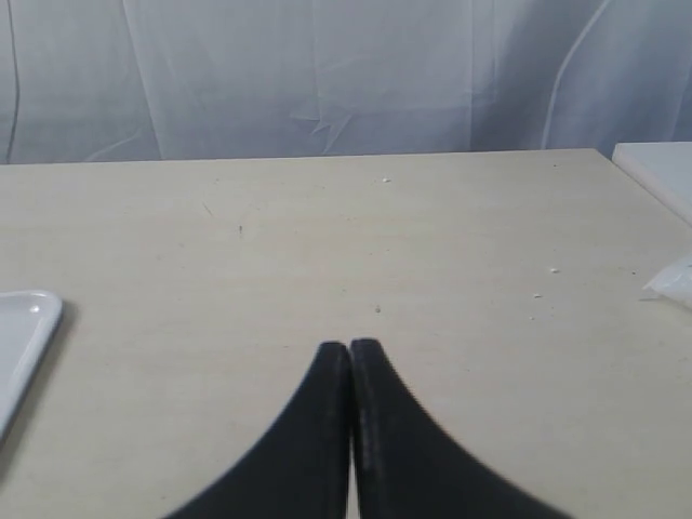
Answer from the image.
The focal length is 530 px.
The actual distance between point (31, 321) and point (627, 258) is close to 0.489m.
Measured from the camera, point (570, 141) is 0.773m away.
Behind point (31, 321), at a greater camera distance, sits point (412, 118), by 0.338m.
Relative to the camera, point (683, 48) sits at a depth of 0.711m.
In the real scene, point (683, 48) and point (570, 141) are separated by 0.178m, point to point.
